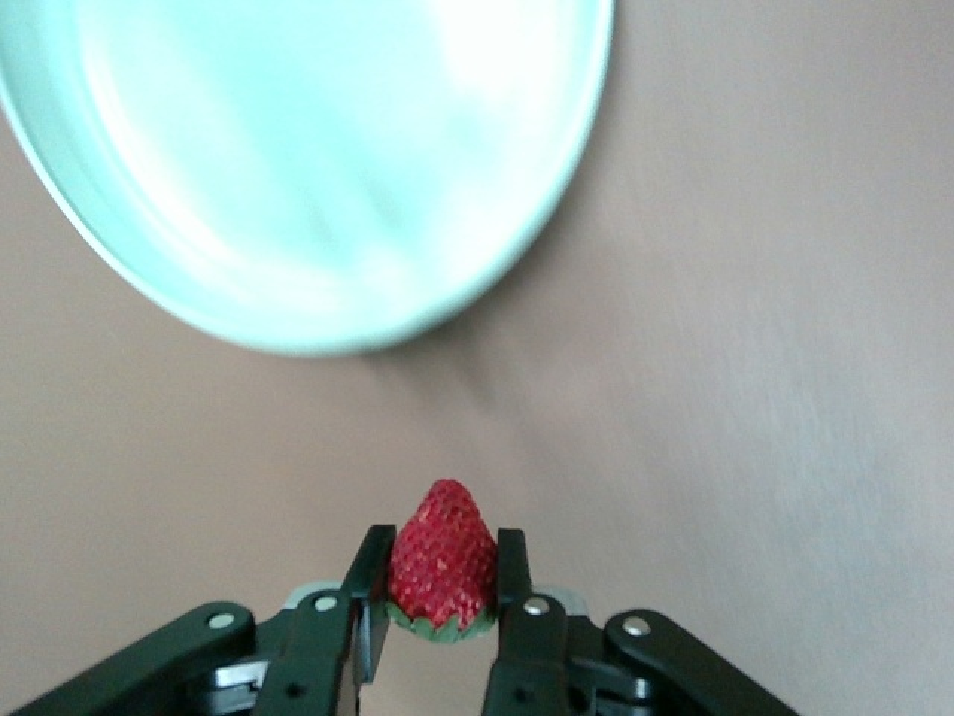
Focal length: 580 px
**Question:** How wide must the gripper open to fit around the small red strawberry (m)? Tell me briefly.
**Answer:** Approximately 0.026 m.

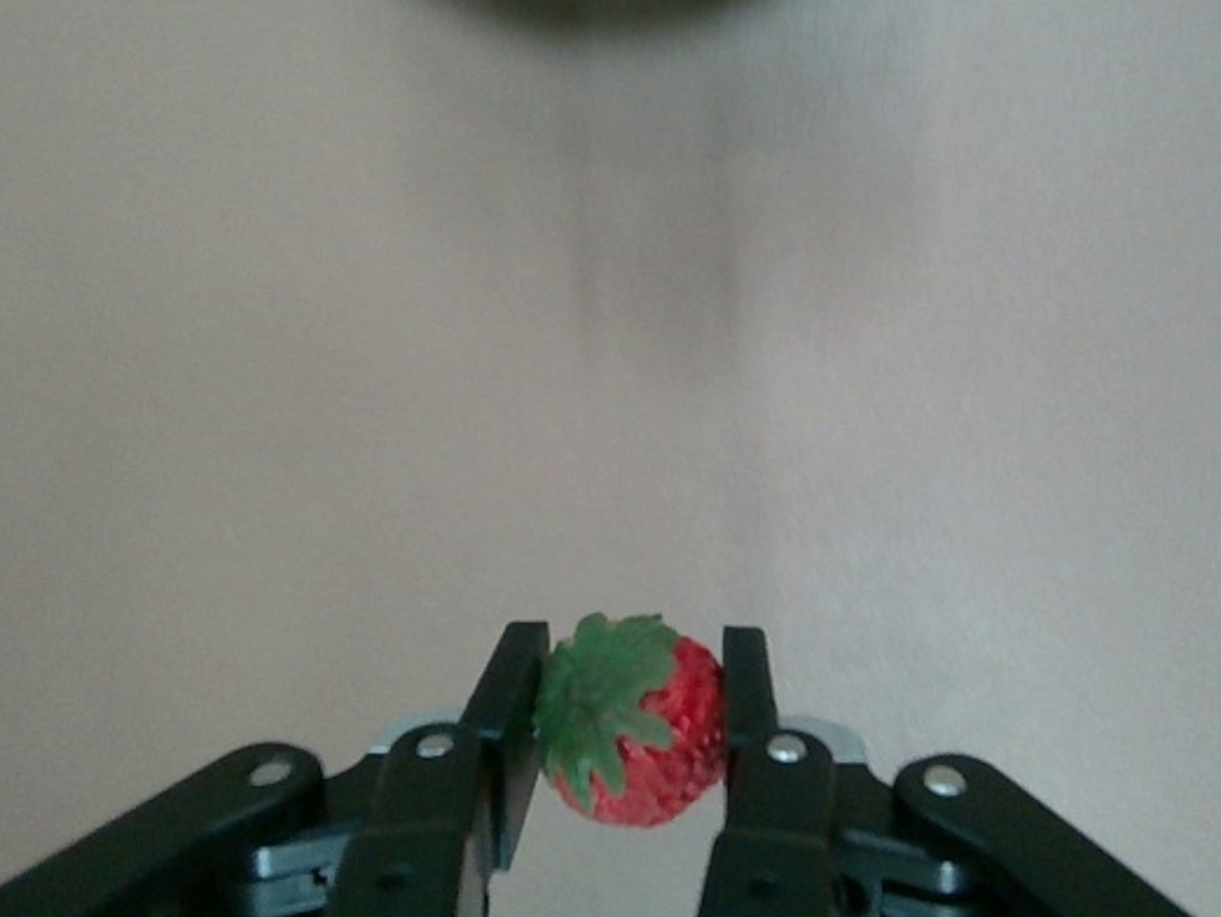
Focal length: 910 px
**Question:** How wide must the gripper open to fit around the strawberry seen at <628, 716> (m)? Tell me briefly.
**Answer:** Approximately 0.028 m.

